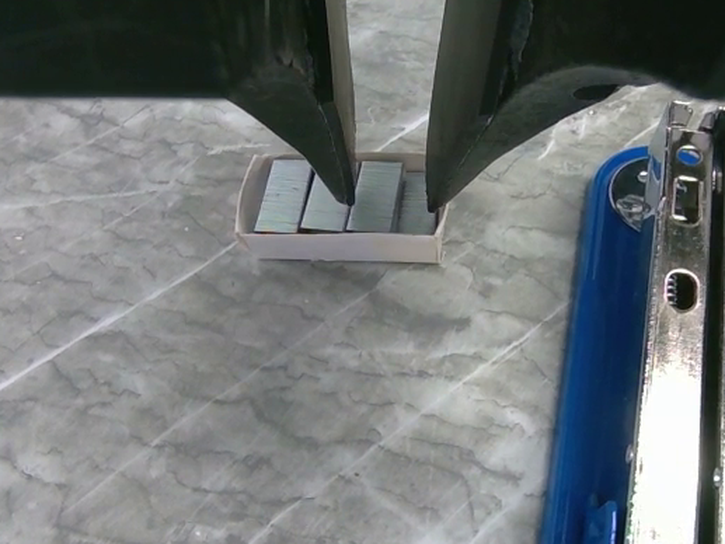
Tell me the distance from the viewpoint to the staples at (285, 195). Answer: The depth is 157mm.
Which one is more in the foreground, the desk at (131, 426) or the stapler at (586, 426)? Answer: The stapler is the nearer one.
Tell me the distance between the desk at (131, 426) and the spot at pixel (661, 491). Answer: 120mm or so.
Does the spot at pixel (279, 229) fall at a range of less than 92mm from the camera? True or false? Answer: false
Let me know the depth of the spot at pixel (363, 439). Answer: It's about 133mm away.
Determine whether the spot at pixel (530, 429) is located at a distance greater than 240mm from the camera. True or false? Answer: false
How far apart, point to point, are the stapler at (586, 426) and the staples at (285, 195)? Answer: The distance is about 97mm.
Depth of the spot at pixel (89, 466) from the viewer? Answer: Roughly 138mm.
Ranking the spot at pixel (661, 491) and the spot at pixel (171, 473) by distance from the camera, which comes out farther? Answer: The spot at pixel (171, 473).
